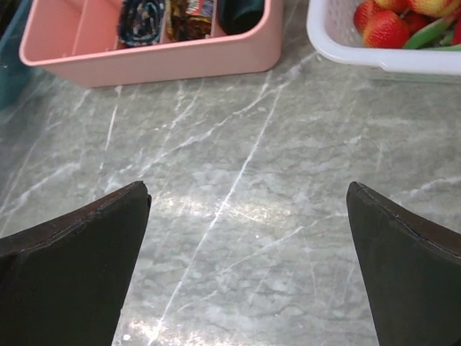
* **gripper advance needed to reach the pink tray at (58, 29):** 0.320 m
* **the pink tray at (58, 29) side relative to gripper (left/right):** left
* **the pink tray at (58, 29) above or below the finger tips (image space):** above
